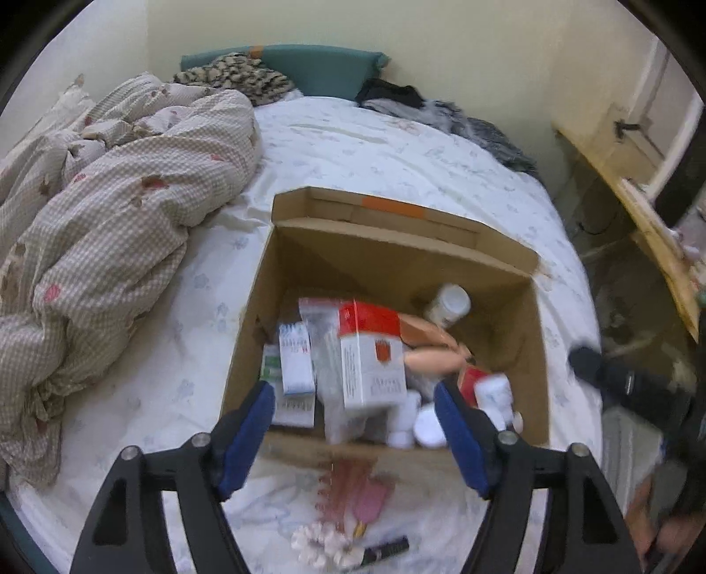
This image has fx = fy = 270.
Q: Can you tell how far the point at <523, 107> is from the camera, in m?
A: 0.593 meters
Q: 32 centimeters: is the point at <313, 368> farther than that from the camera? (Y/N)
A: N
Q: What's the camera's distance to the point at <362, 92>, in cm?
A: 68.0 centimeters
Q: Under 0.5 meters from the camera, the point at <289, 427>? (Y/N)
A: Y
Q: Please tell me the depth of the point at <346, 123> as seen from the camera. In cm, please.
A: 61.1 centimeters
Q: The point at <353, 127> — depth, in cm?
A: 59.8 centimeters
